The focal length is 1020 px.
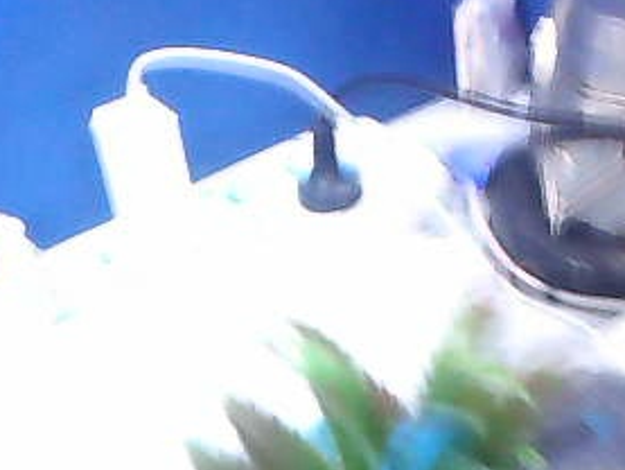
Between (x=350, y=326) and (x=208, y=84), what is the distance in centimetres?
18.1

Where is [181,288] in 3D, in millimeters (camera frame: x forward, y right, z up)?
(525, -68, -27)

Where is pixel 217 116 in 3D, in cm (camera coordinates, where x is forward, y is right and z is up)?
(63.3, -5.9, 7.3)

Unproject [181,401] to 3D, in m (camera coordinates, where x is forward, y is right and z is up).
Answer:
(0.436, -0.056, -0.071)

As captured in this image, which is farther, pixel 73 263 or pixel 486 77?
pixel 486 77

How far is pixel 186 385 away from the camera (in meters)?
0.444

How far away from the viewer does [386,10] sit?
0.672 m

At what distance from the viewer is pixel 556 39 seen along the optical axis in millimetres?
523

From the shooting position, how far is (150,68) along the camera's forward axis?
0.590m

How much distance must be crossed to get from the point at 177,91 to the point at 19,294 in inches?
6.21

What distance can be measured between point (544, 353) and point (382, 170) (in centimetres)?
14.2

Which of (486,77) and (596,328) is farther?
(486,77)

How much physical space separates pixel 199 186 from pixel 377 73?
157 millimetres

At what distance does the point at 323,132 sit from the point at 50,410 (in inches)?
8.48

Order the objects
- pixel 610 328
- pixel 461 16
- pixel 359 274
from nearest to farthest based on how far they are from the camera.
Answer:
pixel 610 328, pixel 359 274, pixel 461 16

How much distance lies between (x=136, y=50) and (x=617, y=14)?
0.277m

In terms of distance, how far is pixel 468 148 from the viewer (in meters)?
0.653

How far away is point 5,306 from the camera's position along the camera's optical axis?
533 mm

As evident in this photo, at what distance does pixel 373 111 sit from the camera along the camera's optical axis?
0.702m

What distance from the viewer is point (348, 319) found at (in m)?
0.544

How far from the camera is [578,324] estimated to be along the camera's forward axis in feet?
1.704

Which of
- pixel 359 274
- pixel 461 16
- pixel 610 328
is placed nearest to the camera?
pixel 610 328
